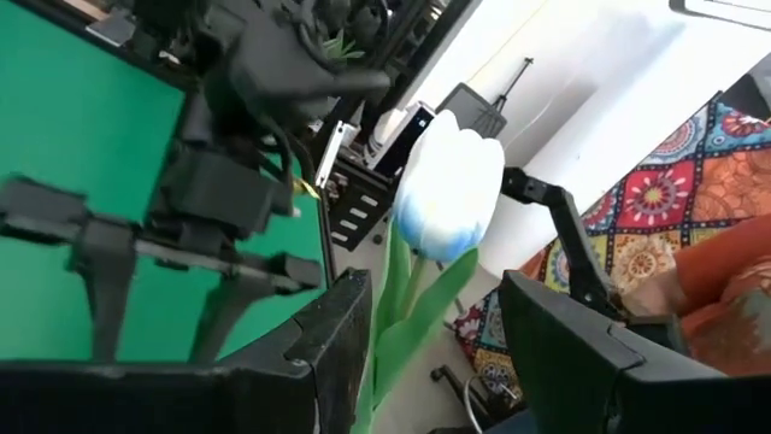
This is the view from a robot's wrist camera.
Figure out the distance from the fingertips to the white tulip at (448, 181). Use centimetres.
About 3.8 centimeters.
